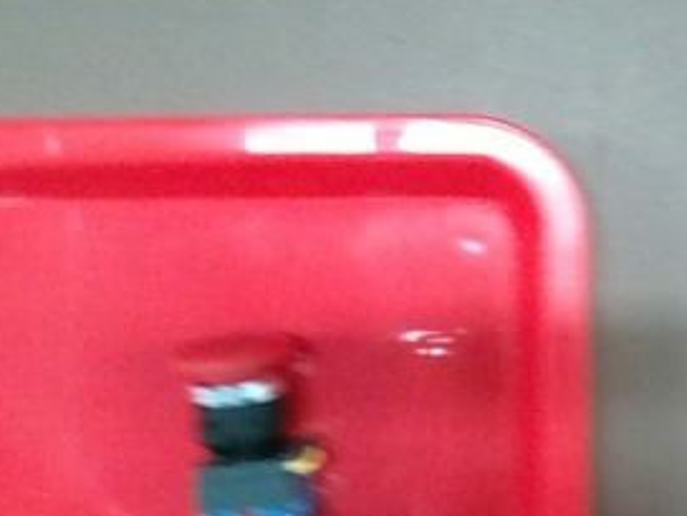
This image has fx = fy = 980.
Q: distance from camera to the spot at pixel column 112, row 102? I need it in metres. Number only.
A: 0.355
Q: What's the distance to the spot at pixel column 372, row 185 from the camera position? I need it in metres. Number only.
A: 0.330
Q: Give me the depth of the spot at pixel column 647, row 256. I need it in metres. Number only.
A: 0.321
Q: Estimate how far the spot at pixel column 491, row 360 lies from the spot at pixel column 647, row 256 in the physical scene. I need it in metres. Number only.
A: 0.064
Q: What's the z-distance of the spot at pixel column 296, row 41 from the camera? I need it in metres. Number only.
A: 0.342
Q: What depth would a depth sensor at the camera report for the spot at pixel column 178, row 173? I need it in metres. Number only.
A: 0.334
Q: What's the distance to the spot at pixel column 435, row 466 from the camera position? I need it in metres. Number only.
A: 0.337
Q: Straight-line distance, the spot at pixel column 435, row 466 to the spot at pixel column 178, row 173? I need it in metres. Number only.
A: 0.129
